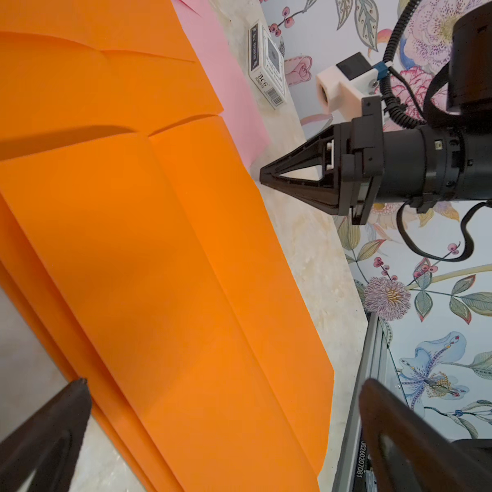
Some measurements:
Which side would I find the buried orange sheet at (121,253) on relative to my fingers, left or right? left
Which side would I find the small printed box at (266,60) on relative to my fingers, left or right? right
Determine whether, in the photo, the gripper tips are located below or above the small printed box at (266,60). below
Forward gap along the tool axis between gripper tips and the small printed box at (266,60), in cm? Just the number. 34.7
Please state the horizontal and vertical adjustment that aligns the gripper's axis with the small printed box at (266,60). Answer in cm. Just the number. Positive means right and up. (5.2, 12.1)
